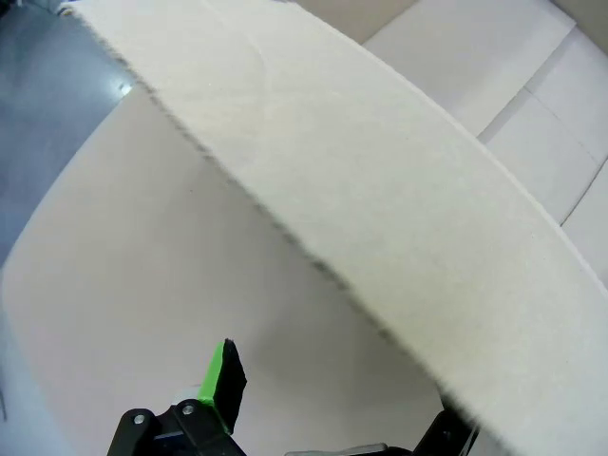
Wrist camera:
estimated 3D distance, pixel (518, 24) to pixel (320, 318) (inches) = 12.5
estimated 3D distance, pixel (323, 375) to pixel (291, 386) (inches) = 1.0
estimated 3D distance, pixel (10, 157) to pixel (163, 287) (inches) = 89.7
